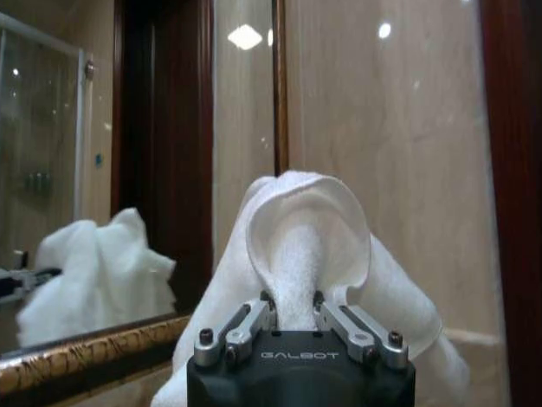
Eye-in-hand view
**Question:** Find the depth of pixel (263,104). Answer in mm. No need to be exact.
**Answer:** 825

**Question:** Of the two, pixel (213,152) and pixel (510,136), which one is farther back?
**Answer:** pixel (213,152)

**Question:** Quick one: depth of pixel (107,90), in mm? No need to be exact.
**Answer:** 1504

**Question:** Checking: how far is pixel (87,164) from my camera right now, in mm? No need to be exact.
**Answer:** 1651

